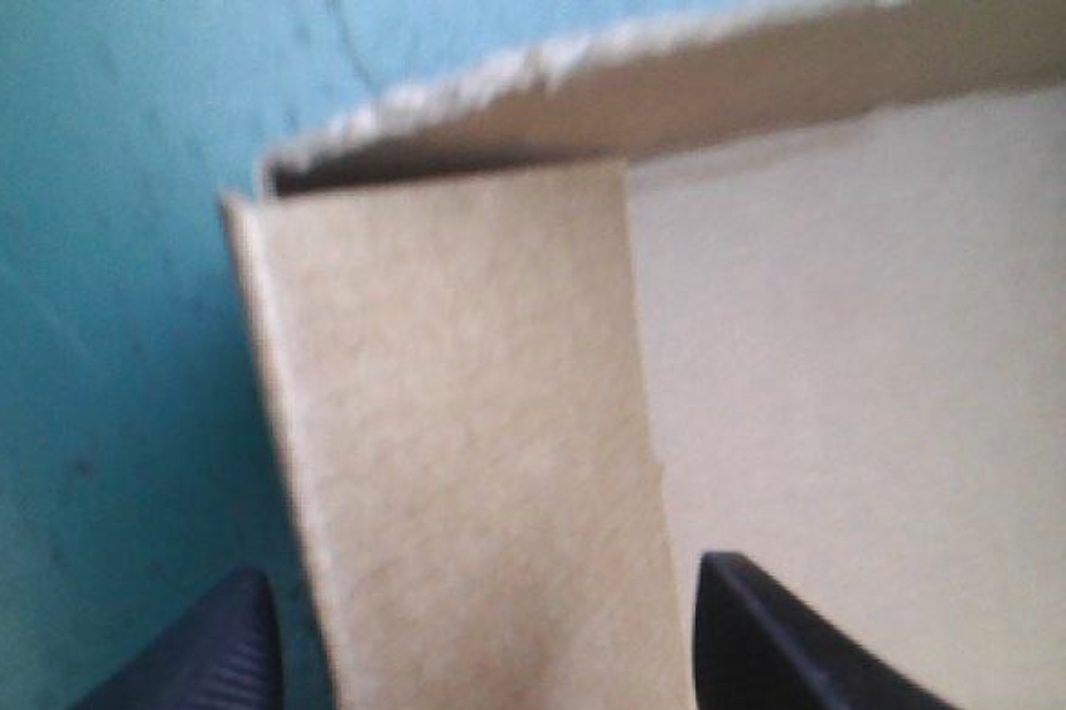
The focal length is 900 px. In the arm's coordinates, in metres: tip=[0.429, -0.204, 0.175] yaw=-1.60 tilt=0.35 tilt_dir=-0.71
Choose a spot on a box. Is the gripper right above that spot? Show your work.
Box: at (821, 186)
Going straight down, the gripper lands at: (391, 483)
Offset right in the picture: about 0.112 m
Offset up in the picture: about 0.071 m
Picture right, in the arm's axes = (cos(yaw), sin(yaw)) = (cos(-1.60), sin(-1.60)) = (-0.029, -1.000)
Picture up, in the arm's axes = (-sin(yaw), cos(yaw)) = (1.000, -0.029)
Move = offset right * picture right + offset up * picture up = 0.112 * (-0.029, -1.000) + 0.071 * (1.000, -0.029) = (0.068, -0.114) m
Goal = tip + move = (0.429, -0.204) + (0.068, -0.114) = (0.497, -0.318) m
Length of the move = sqrt(0.068^2 + (-0.114)^2) = 0.133 m
Lined up (within 0.02 m)? 0.133 >= 0.02, so no
